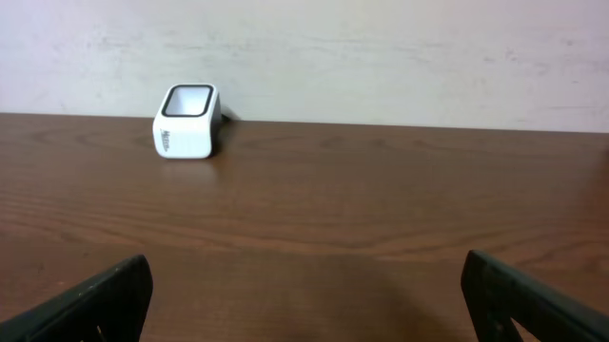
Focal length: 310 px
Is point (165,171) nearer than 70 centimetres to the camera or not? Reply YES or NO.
YES

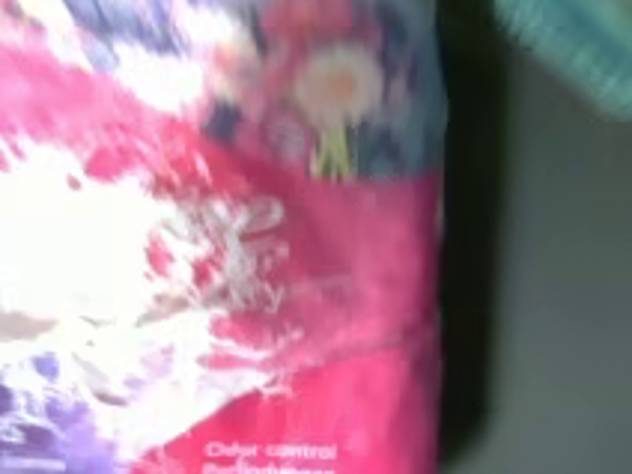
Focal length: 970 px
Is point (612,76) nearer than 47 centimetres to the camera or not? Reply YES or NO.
YES

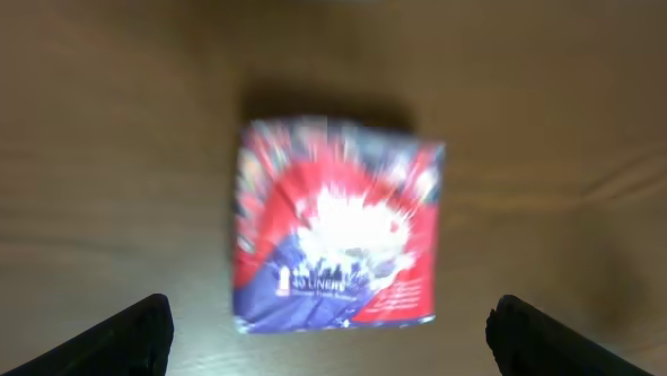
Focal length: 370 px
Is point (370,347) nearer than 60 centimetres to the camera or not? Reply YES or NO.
YES

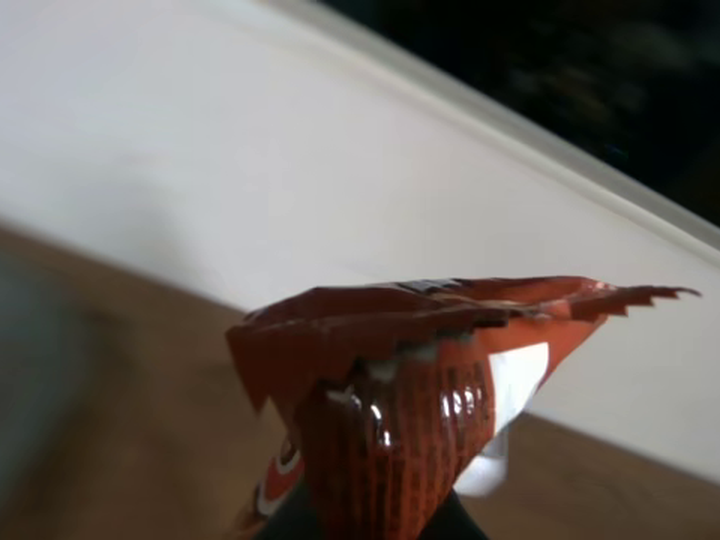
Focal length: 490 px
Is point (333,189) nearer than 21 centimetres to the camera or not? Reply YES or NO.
NO

